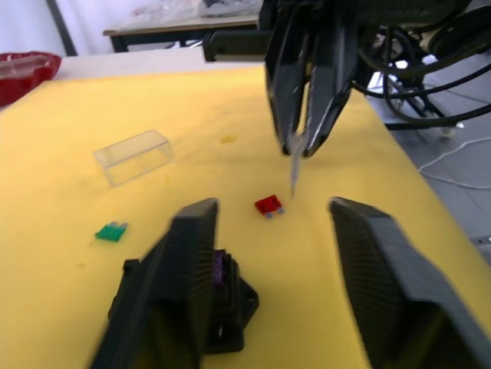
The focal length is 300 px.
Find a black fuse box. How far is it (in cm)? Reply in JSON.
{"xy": [228, 307], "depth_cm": 15.6}
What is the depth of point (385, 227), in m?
0.071
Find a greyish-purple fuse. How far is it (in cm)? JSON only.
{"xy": [219, 267], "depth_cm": 16.4}
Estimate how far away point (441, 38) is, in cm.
24.7
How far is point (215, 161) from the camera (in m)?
0.306
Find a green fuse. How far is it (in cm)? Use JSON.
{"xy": [112, 231], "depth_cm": 23.5}
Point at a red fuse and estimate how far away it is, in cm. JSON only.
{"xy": [268, 204], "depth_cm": 24.1}
